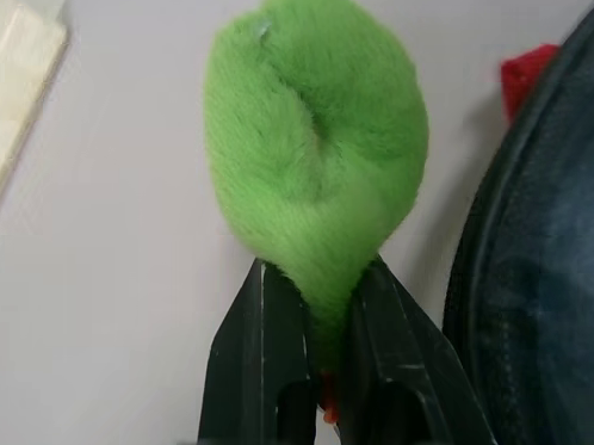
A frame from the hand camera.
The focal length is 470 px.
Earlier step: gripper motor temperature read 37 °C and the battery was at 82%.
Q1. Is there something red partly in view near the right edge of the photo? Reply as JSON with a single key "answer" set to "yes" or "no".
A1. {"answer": "yes"}

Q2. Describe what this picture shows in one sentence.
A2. A fuzzy bright green object is at the black gripper jaws above a pale surface, with a dark curved object on the right, a bit of red behind it, and a cream-coloured item in the top left corner.

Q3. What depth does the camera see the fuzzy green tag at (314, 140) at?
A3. 7.7 cm

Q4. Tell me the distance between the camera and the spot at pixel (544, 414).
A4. 9.8 cm

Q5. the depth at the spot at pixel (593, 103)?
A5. 10.3 cm

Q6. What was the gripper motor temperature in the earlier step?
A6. 37 °C

